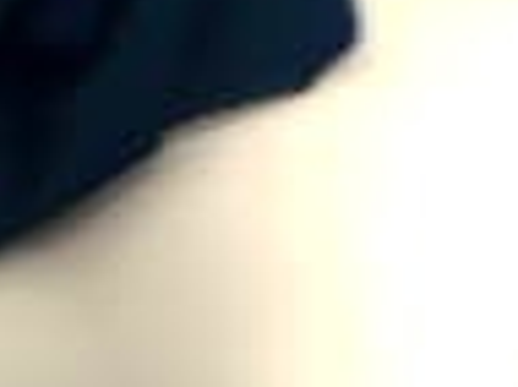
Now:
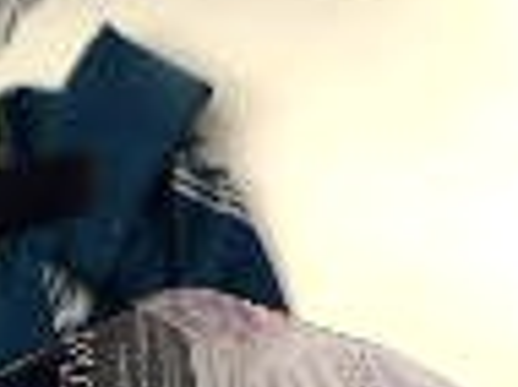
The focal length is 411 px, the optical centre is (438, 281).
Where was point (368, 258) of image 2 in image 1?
out of view
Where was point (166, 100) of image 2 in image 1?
out of view
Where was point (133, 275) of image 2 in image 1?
out of view
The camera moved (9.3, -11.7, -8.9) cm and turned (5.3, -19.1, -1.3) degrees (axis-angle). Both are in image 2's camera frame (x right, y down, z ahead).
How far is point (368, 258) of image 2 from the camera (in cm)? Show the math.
Match in image 1: out of view, so can't triangulate
Depth ≈ 23.3 cm
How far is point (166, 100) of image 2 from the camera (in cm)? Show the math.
Match in image 1: out of view, so can't triangulate
Depth ≈ 19.4 cm
